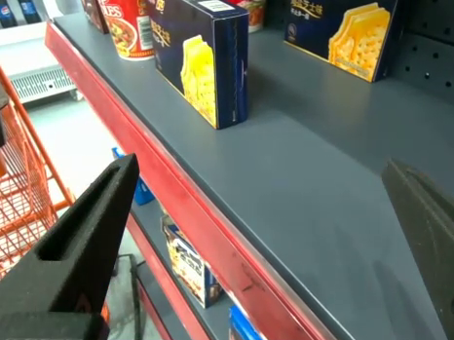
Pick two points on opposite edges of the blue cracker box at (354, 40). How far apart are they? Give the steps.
True size ≈ 15.8 cm
Endpoints: (285, 40), (397, 40)
Size in pixels = 397 - 285 = 112 px
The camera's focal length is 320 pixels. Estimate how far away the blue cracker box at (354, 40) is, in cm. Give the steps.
Depth = focal length · true size / size in pixels = 320 · 15.8 / 112 = 45.1 cm
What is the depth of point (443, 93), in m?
0.38
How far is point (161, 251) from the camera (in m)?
0.65
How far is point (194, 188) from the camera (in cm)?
26.9
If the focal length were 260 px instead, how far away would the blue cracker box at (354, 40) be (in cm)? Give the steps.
Depth = focal length · true size / size in pixels = 260 · 15.8 / 112 = 36.7 cm
